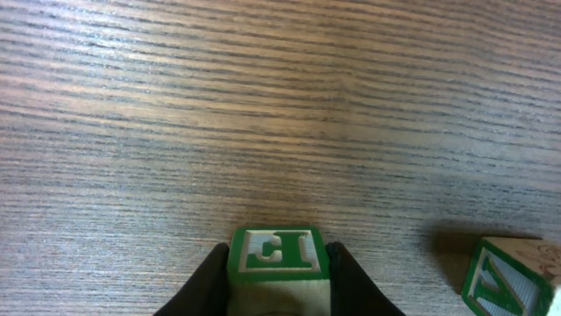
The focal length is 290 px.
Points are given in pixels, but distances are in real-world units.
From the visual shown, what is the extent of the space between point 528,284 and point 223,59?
0.390 feet

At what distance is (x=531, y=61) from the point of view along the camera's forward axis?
9.5 centimetres

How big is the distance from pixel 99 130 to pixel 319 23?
7.7 cm

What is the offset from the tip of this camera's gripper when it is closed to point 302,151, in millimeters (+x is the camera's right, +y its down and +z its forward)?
(8, -36, 1)

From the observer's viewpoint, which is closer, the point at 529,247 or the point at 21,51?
the point at 21,51

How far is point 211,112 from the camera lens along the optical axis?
0.298 feet

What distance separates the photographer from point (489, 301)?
0.335 feet

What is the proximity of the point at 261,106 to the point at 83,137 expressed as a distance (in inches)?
2.26

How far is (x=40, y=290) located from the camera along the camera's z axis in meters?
0.102

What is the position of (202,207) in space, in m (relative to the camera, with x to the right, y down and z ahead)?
(-0.028, 0.017, 0.098)

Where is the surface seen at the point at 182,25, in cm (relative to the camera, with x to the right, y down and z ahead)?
(-2.9, -3.9, 8.4)

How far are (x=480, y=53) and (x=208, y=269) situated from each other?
107 millimetres

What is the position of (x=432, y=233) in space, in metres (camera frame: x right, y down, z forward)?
(0.058, 0.028, 0.108)

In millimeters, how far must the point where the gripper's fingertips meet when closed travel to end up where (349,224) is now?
29

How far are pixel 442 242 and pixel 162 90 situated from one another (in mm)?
115

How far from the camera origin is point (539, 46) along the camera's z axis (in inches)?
3.69

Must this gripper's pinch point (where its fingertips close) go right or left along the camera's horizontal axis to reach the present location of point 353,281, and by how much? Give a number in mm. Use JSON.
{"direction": "right", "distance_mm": 18}

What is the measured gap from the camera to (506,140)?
0.332ft

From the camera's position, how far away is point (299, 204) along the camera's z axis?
0.101 m

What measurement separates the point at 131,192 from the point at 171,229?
18mm

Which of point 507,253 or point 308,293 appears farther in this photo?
point 507,253

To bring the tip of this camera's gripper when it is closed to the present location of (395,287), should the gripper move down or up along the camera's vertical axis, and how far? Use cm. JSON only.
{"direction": "down", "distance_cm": 1.8}

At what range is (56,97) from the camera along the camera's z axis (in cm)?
8.6

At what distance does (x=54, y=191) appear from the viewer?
0.093 m
